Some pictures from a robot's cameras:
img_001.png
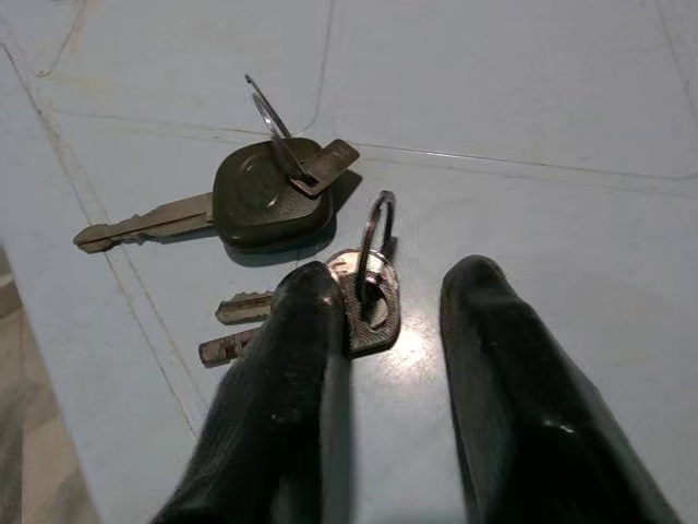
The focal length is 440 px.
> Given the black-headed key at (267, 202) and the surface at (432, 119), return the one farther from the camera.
surface at (432, 119)
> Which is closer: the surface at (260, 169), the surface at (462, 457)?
surface at (462, 457)
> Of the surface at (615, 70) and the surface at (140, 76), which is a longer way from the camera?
surface at (140, 76)
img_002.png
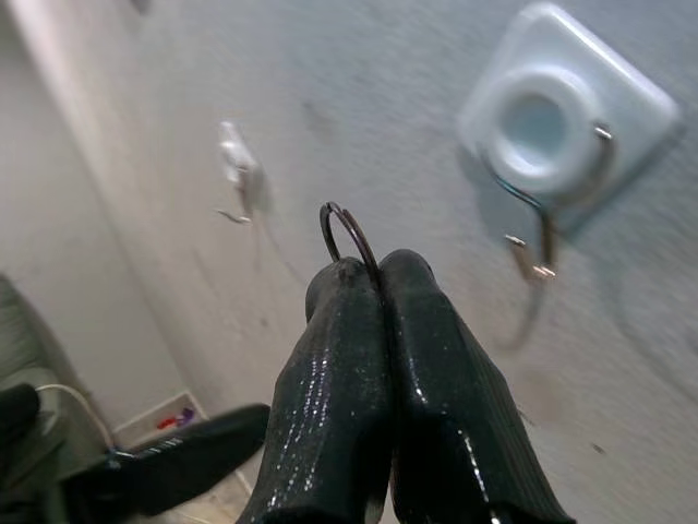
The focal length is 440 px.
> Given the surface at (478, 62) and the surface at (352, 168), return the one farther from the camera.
surface at (352, 168)
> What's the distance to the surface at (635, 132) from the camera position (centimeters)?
9.6
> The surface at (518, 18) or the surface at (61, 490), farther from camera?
surface at (61, 490)
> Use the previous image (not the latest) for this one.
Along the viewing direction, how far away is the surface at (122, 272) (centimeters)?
12.8
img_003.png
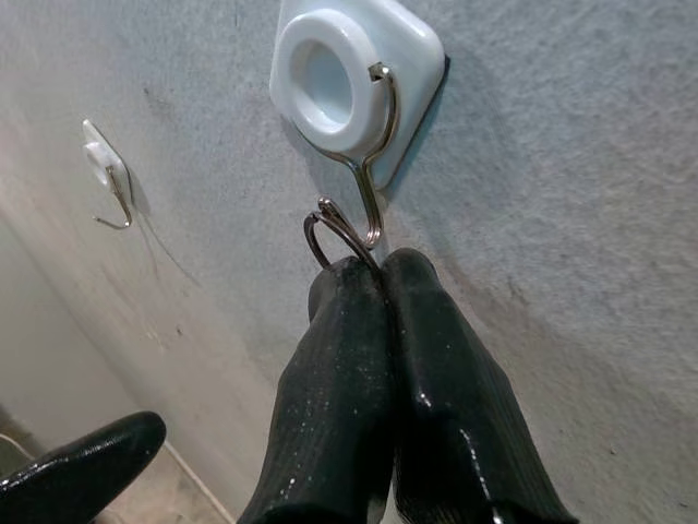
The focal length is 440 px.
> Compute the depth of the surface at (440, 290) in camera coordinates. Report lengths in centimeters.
9.4
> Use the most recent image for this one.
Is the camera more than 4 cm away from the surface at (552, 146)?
Yes
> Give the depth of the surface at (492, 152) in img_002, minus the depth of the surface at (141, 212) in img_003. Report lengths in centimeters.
-15.5
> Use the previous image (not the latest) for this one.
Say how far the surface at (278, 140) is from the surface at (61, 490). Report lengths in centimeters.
18.8
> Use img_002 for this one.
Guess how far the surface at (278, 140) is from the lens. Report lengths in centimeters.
24.5
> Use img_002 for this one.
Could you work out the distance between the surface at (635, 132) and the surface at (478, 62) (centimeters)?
4.7
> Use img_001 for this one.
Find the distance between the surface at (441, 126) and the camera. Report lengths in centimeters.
13.9
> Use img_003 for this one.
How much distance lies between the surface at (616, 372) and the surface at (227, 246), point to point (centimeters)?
16.5
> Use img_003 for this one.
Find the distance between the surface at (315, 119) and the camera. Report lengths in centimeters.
10.7
